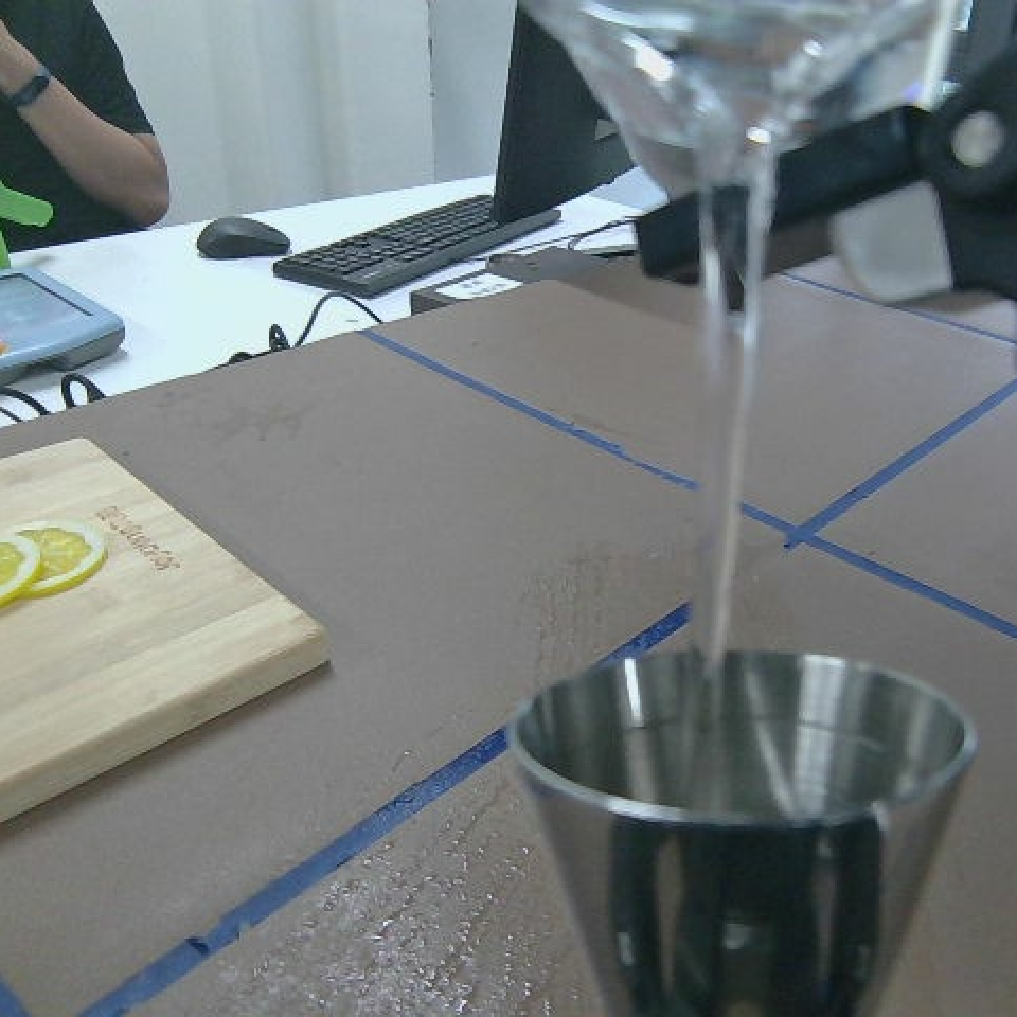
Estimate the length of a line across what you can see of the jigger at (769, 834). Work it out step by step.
Actual span ≈ 4.0 cm
Opposite edges: (545, 834), (939, 834)
Span in pixels = 939 − 545 = 394 px
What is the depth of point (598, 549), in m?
0.511
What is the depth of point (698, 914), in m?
0.093
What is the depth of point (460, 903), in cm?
32.1
